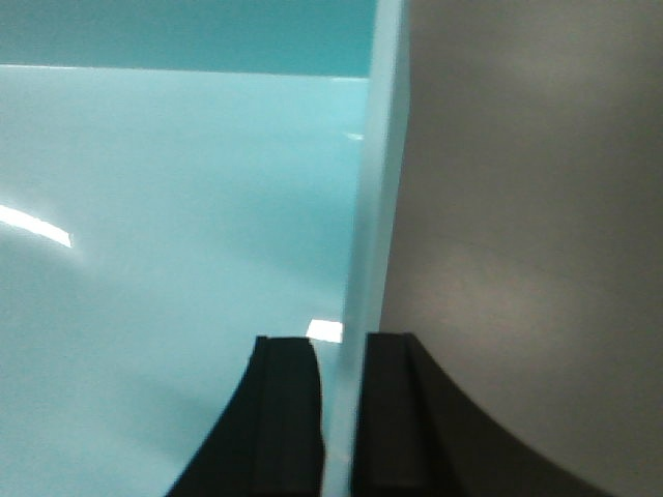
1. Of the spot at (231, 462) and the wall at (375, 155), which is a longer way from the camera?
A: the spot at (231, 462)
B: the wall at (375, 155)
B
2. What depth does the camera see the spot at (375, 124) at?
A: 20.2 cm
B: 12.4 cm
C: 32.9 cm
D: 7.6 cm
B
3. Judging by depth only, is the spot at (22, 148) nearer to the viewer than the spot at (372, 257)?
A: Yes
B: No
B
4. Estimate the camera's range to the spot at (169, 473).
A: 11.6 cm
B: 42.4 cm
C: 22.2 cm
C
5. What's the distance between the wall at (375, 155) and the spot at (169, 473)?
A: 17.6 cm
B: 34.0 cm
A
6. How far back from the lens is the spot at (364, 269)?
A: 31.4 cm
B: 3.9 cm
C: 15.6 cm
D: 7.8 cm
C
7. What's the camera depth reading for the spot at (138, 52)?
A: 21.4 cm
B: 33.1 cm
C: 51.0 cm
A
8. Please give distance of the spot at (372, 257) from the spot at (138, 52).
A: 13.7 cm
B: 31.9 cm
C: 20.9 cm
A
